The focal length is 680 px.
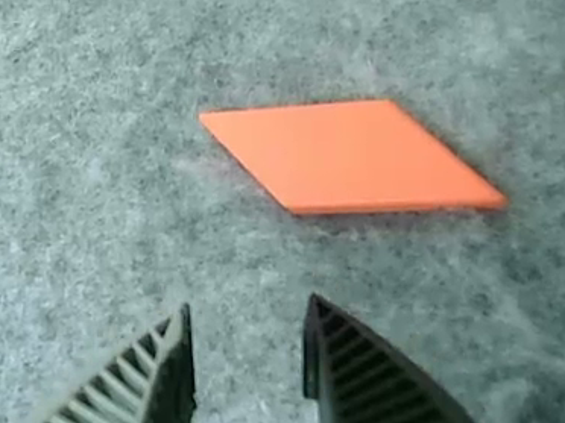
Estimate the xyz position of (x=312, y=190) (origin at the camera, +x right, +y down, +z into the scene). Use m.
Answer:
(0.007, -0.005, 0.151)

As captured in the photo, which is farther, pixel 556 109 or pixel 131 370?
pixel 556 109

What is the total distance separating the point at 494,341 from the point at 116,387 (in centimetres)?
8.0

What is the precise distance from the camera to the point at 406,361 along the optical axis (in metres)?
0.10

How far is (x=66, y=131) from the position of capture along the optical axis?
18.3 cm

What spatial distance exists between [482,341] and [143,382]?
0.07 meters

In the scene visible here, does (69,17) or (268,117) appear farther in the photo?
(69,17)

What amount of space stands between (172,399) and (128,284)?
64mm

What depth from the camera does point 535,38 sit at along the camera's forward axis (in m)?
0.15

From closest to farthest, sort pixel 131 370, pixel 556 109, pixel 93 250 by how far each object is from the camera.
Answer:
1. pixel 131 370
2. pixel 556 109
3. pixel 93 250

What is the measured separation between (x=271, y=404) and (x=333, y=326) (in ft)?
0.15

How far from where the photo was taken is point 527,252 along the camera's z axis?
144 millimetres

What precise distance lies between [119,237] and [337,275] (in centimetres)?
5.7

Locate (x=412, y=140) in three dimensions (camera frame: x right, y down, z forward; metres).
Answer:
(0.028, -0.015, 0.147)

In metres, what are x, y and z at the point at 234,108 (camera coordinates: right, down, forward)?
(-0.012, -0.025, 0.169)

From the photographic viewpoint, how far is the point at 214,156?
168 mm

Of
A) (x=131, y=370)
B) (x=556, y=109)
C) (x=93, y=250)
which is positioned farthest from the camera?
(x=93, y=250)

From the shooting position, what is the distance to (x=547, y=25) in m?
0.15

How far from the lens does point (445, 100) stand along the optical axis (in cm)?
15.5

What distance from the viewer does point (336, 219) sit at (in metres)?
0.16

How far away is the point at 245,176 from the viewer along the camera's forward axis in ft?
0.54

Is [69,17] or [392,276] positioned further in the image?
[69,17]

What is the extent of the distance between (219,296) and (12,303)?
5.8cm
